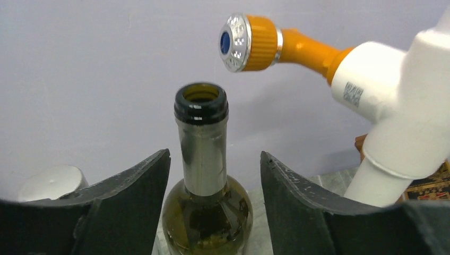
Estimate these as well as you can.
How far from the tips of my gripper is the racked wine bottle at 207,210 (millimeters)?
40 millimeters.
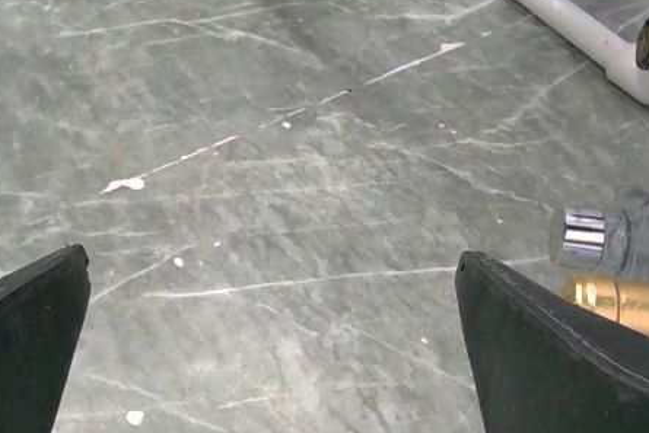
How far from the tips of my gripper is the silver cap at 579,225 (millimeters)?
251 millimeters.
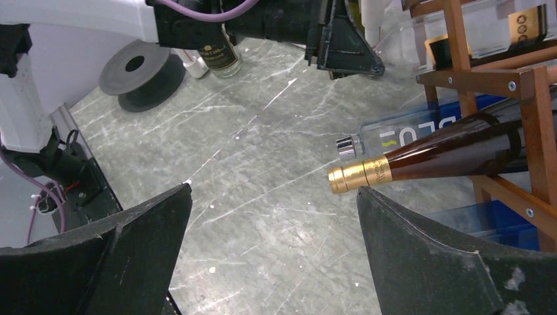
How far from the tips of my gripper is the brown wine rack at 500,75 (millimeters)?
209 millimeters.
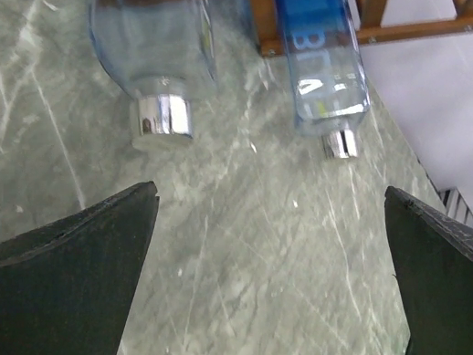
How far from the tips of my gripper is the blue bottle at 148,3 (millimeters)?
129 millimeters.
